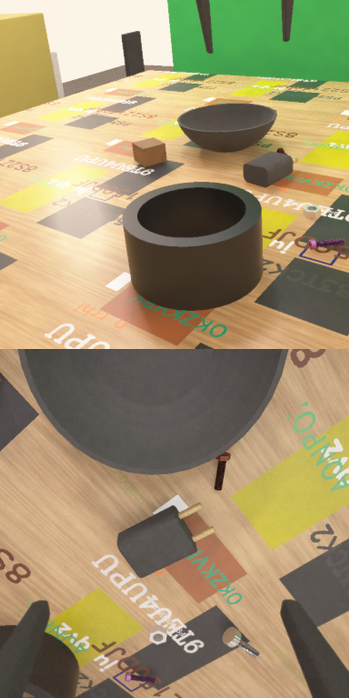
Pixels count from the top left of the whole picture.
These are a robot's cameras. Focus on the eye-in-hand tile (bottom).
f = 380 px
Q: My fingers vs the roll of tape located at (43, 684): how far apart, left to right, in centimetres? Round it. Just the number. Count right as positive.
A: -8
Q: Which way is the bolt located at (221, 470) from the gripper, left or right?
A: right
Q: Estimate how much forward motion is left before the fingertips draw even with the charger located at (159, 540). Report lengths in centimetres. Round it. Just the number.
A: 10
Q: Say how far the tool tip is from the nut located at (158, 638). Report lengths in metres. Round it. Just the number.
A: 0.18
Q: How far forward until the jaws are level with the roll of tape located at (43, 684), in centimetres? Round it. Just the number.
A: 8
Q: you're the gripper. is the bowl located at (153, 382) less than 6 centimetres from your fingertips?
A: No.
